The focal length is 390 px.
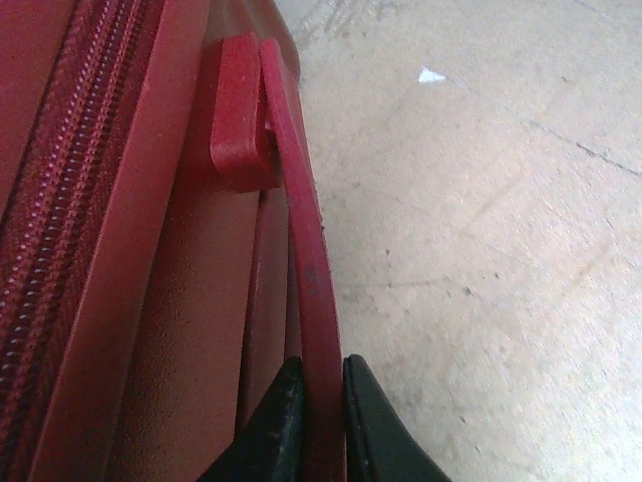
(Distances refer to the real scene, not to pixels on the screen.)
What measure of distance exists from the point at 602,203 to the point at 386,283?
0.09m

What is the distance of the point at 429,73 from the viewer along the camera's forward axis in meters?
0.20

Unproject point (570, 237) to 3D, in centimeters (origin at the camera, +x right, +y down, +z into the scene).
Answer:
(9.6, -0.2, 15.1)

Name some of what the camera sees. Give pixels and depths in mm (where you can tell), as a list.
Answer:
- red handle strap (301, 241): 85 mm
- zipper (61, 231)

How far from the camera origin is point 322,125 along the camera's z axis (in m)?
0.22

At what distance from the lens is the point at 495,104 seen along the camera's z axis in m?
0.18

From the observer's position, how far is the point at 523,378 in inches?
5.53

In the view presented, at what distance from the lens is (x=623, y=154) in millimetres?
155

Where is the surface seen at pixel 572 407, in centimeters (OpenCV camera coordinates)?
(8.5, 5.7, 13.2)

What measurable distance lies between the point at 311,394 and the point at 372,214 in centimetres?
12.3

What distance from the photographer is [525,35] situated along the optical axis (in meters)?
0.19

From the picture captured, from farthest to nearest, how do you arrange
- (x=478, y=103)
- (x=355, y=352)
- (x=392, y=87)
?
1. (x=392, y=87)
2. (x=478, y=103)
3. (x=355, y=352)

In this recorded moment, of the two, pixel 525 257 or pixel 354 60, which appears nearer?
pixel 525 257

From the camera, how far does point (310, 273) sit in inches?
3.21

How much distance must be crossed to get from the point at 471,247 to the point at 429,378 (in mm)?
56

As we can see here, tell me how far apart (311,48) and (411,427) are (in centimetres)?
21.5

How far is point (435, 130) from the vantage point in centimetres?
18.9

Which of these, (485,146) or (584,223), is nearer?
(584,223)
